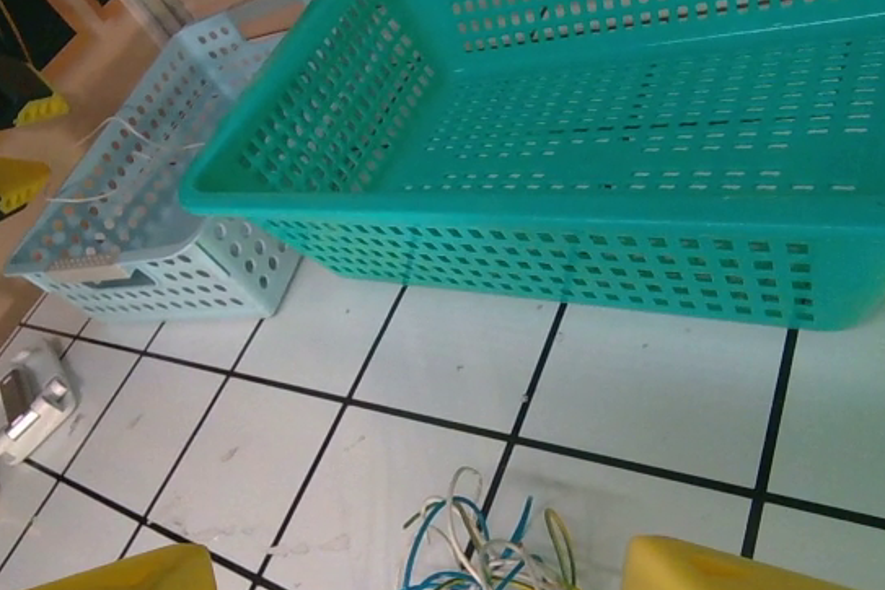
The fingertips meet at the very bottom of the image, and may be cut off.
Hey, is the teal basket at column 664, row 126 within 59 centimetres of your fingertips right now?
Yes.

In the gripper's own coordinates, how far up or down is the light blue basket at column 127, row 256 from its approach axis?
Down by 5.3 centimetres.

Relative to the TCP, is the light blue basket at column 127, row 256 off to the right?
No.

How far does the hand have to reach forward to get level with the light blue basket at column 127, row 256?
Around 29.0 centimetres.

